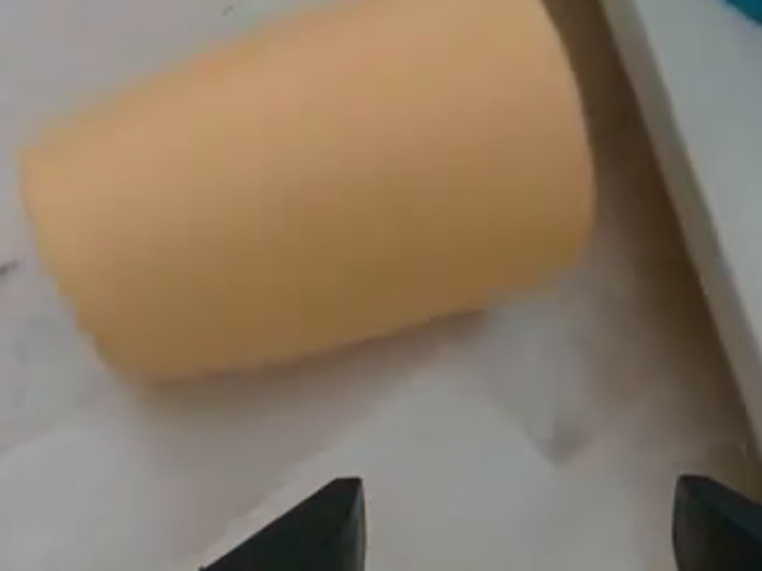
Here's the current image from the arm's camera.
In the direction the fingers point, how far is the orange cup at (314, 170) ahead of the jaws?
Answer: About 4.7 centimeters along the axis.
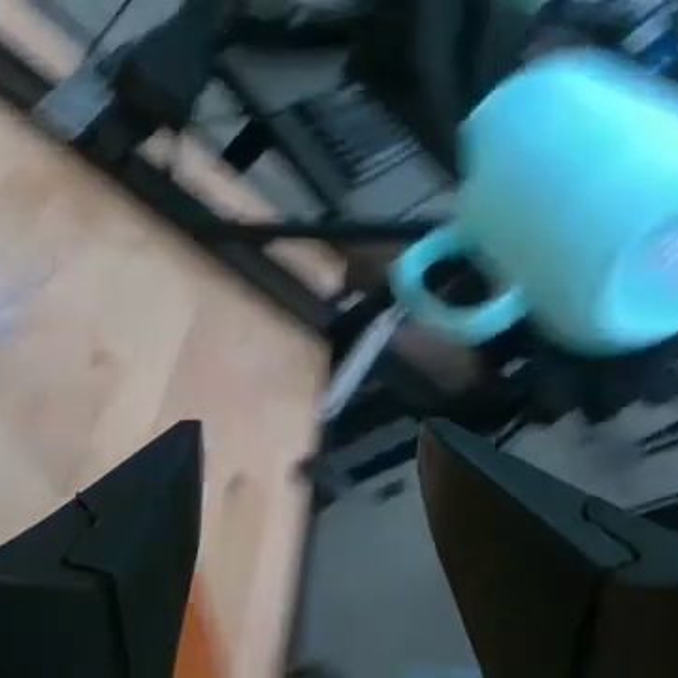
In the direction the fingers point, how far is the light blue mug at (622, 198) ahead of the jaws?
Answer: About 11.0 centimeters along the axis.
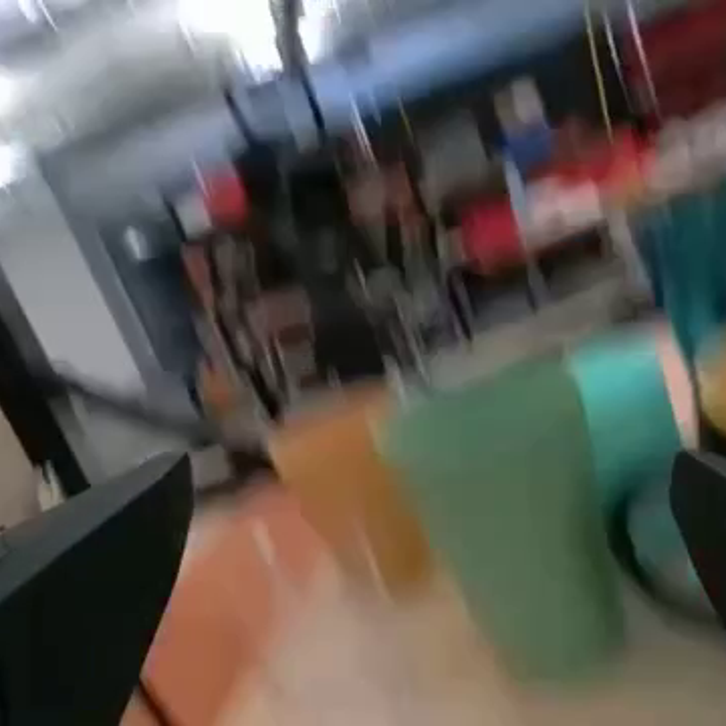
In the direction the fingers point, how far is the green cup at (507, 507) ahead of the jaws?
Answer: About 10.4 centimeters along the axis.
